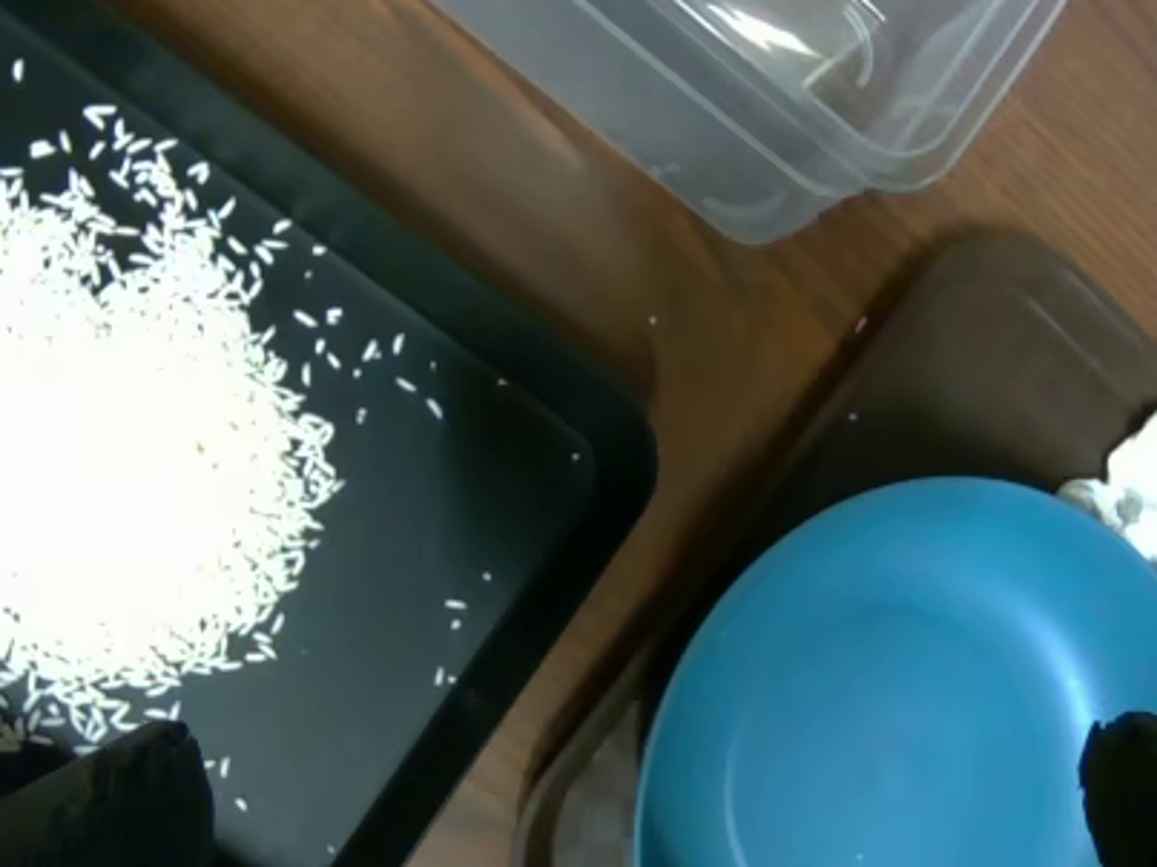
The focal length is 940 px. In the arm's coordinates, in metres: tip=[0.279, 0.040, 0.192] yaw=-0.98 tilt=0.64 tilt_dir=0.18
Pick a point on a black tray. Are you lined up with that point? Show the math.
Black tray: at (503, 495)
Spot straight below the gripper: (452, 627)
Offset right in the picture ≈ 0.014 m
Offset up in the picture ≈ 0.041 m
Picture right, in the arm's axes = (cos(yaw), sin(yaw)) = (cos(-0.98), sin(-0.98)) = (0.557, -0.830)
Picture up, in the arm's axes = (-sin(yaw), cos(yaw)) = (0.830, 0.557)
Move = offset right × picture right + offset up × picture up = 0.014 × (0.557, -0.830) + 0.041 × (0.830, 0.557) = (0.042, 0.011) m
New position = tip + move = (0.279, 0.040) + (0.042, 0.011) = (0.321, 0.051) m
Distance to move = √(0.042² + 0.011²) = 0.043 m
Lined up (within 0.02 m)? 0.043 ≥ 0.02, so no
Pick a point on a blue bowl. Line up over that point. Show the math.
Blue bowl: at (951, 624)
Spot straight below the gripper: (452, 627)
Offset right in the picture ≈ 0.169 m
Offset up in the picture ≈ 0.000 m
Picture right, in the arm's axes = (cos(yaw), sin(yaw)) = (cos(-0.98), sin(-0.98)) = (0.557, -0.830)
Picture up, in the arm's axes = (-sin(yaw), cos(yaw)) = (0.830, 0.557)
Move = offset right × picture right + offset up × picture up = 0.169 × (0.557, -0.830) + 0.000 × (0.830, 0.557) = (0.094, -0.140) m
New position = tip + move = (0.279, 0.040) + (0.094, -0.140) = (0.373, -0.100) m
Distance to move = √(0.094² + (-0.140)²) = 0.169 m
Lined up already (within 0.02 m)? 0.169 ≥ 0.02, so no
